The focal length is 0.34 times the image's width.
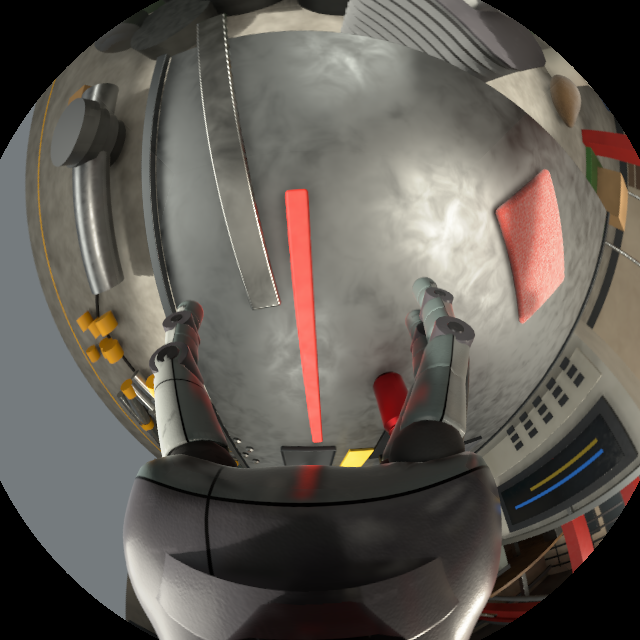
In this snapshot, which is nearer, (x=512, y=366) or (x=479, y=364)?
(x=479, y=364)

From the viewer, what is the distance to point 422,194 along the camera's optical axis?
0.255 metres

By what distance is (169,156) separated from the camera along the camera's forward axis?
7.75 inches

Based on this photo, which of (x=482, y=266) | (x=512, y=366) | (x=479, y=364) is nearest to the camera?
(x=482, y=266)

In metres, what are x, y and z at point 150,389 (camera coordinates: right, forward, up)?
(-1.414, 1.346, -0.580)

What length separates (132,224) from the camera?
912 mm

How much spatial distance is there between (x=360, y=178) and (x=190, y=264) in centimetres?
28.4

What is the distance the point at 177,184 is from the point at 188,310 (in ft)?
0.854

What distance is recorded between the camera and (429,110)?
0.585ft

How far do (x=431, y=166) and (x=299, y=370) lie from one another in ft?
1.408

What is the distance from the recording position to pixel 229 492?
0.082 feet

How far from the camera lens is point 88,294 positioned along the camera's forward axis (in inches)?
43.41

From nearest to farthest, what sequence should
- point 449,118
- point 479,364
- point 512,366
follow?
1. point 449,118
2. point 479,364
3. point 512,366

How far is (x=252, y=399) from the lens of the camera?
46.8 cm

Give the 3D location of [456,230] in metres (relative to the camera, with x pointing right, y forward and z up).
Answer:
(0.223, 0.282, 0.146)

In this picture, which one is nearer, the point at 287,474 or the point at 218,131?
the point at 287,474

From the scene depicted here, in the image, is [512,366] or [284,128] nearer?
[284,128]

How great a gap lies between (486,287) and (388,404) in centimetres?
30.5

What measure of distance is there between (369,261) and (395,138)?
19.3cm

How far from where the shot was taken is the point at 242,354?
0.393 m

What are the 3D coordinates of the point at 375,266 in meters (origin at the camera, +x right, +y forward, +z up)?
(0.085, 0.315, 0.082)

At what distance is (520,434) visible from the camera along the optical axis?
3.569 feet

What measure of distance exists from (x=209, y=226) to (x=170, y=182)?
0.336 feet
